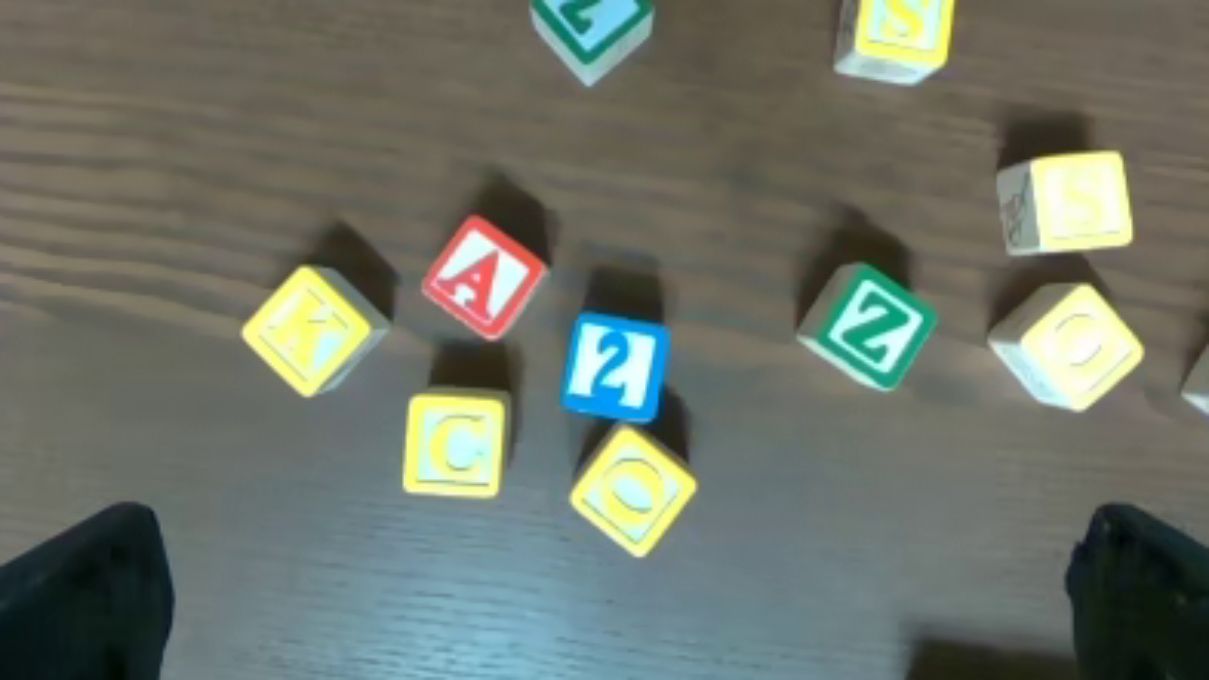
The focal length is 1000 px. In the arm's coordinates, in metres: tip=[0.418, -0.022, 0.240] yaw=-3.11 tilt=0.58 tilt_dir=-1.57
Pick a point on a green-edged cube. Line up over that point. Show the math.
Green-edged cube: pixel (592, 10)
Where the gripper would land: (589, 404)
Gap right in the image ~ 0.000 m
Gap up in the image ~ 0.124 m
Image right, in the arm's axes = (cos(yaw), sin(yaw)) = (cos(-3.11), sin(-3.11)) = (-1.000, -0.032)
Image up, in the arm's axes = (-sin(yaw), cos(yaw)) = (0.032, -1.000)
Move = gap right * image right + gap up * image up = 0.000 * (-1.000, -0.032) + 0.124 * (0.032, -1.000) = (0.004, -0.124) m
Target = tip + move = (0.418, -0.022) + (0.004, -0.124) = (0.422, -0.146) m
Length of the move = sqrt(0.004**2 + (-0.124)**2) = 0.124 m
Lined up already (within 0.02 m)? 0.124 >= 0.02, so no
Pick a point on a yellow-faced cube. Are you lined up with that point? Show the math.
Yellow-faced cube: pixel (635, 490)
Where the gripper would land: (589, 404)
Gap right in the image ~ 0.015 m
Gap up in the image ~ -0.026 m
Image right, in the arm's axes = (cos(yaw), sin(yaw)) = (cos(-3.11), sin(-3.11)) = (-1.000, -0.032)
Image up, in the arm's axes = (-sin(yaw), cos(yaw)) = (0.032, -1.000)
Move = gap right * image right + gap up * image up = 0.015 * (-1.000, -0.032) + (-0.026) * (0.032, -1.000) = (-0.016, 0.026) m
Target = tip + move = (0.418, -0.022) + (-0.016, 0.026) = (0.402, 0.004) m
Length of the move = sqrt((-0.016)**2 + 0.026**2) = 0.031 m
Lined up (within 0.02 m)? 0.031 >= 0.02, so no
